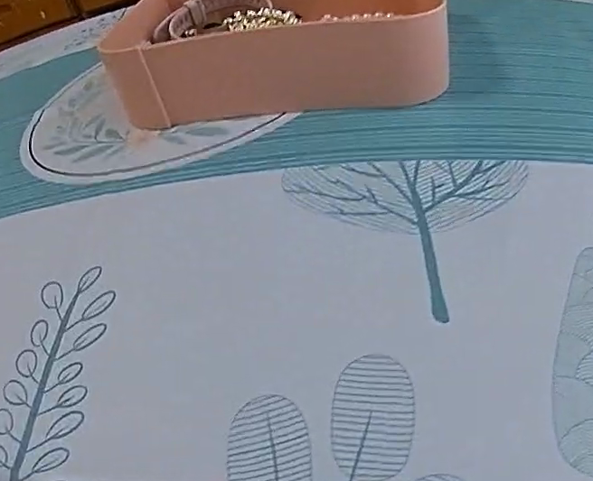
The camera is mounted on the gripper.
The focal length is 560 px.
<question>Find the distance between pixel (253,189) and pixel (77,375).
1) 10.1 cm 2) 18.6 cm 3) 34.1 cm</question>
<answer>1</answer>
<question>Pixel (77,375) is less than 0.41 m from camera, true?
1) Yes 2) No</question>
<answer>1</answer>
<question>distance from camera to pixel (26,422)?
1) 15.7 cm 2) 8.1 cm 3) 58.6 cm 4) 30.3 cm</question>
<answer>1</answer>
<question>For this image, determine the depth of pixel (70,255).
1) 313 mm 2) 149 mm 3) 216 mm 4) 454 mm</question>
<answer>3</answer>
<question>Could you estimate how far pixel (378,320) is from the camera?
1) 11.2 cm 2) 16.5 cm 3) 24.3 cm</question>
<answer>2</answer>
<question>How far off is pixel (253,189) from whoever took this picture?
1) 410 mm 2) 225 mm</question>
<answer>2</answer>
